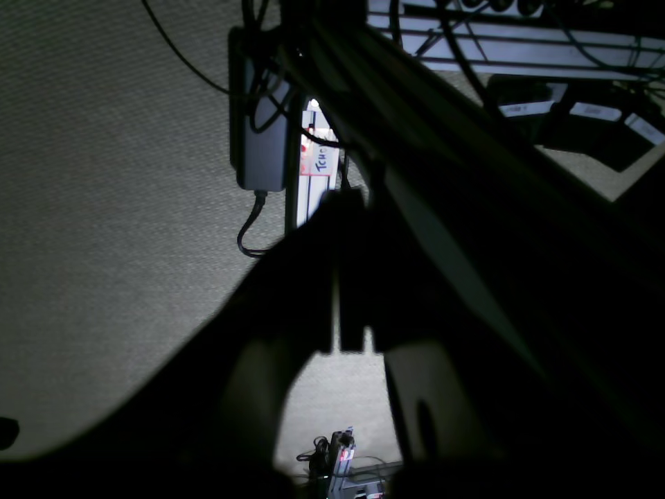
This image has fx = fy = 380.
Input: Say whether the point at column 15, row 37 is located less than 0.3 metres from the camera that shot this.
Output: no
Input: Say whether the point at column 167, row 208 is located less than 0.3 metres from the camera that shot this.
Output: no
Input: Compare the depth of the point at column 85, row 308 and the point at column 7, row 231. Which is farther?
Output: point at column 85, row 308
